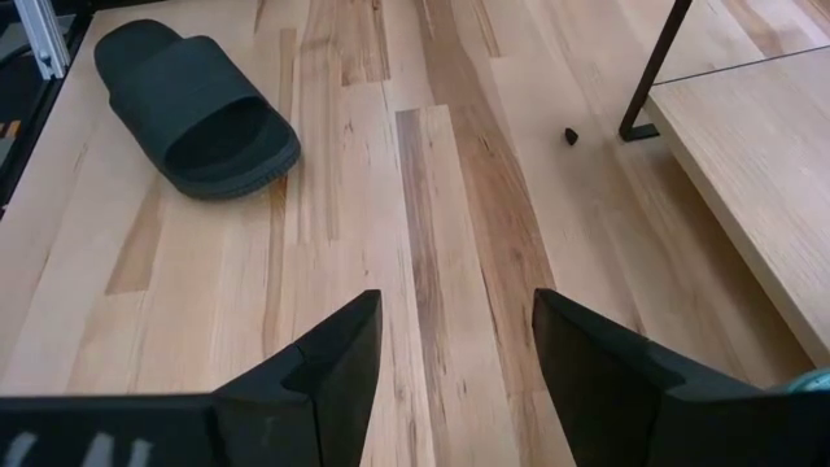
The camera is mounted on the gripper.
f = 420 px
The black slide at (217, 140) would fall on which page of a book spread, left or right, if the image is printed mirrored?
right
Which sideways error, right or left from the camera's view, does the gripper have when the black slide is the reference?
right
